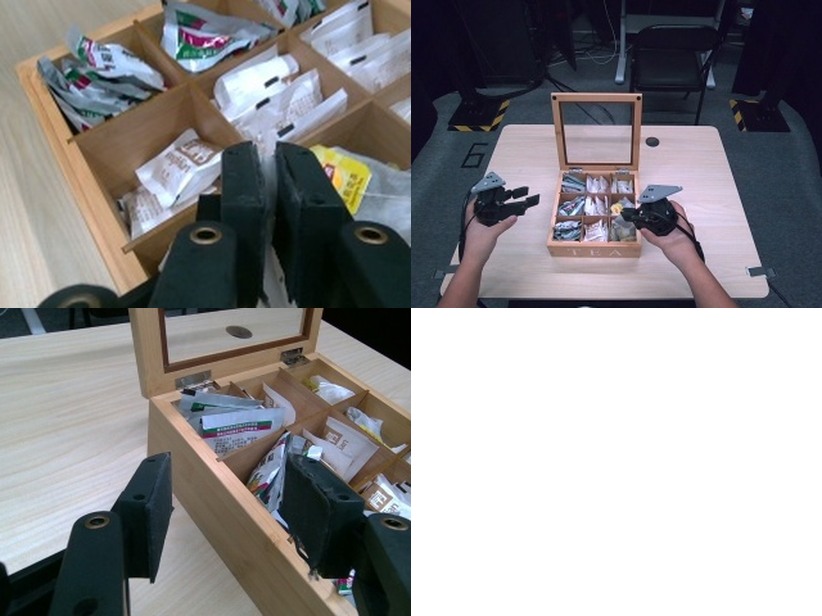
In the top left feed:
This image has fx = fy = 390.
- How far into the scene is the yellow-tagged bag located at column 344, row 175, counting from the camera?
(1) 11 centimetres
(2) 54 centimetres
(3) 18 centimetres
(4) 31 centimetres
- 3
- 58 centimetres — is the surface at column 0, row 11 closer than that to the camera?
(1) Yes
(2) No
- 1
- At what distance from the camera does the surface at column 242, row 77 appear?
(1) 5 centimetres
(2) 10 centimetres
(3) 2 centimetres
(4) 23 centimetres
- 4
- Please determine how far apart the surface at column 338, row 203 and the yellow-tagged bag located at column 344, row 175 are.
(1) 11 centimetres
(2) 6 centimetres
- 1
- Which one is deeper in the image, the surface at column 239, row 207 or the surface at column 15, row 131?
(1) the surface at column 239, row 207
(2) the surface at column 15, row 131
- 2
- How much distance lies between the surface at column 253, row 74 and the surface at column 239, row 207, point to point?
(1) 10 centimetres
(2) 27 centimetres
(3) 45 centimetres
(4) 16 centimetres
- 4
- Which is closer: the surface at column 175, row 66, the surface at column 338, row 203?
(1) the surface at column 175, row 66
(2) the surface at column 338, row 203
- 2
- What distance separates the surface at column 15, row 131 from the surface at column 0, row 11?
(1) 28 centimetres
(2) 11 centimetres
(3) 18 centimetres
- 3
